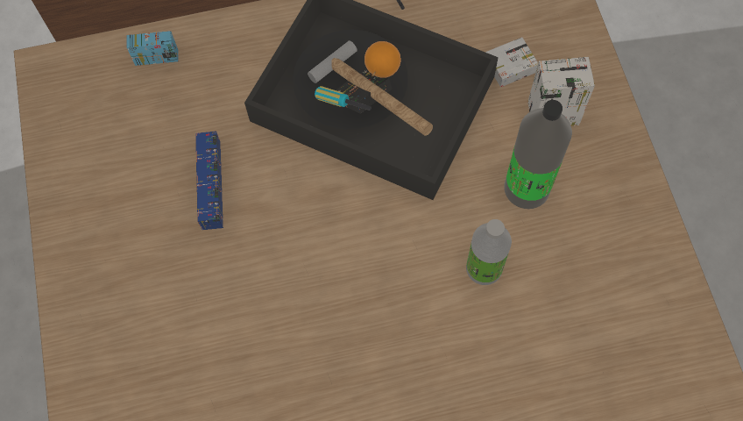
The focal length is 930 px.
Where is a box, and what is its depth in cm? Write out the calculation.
Pixel: (152, 48)
Edge pixels: (128, 50), (176, 46)
Size in pixels = √((176 - 128)² + (50 - 46)²) = 48 px
Actual size ≈ 9.6 cm
Distance = focal length × actual size / size in pixels = 930 × 9.6 / 48 = 186.0 cm
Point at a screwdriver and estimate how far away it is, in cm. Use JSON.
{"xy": [336, 98], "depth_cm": 177.8}
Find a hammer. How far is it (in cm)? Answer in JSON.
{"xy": [367, 85], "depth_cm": 179.6}
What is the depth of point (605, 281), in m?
1.70
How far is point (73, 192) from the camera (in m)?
1.79
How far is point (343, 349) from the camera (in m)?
1.66
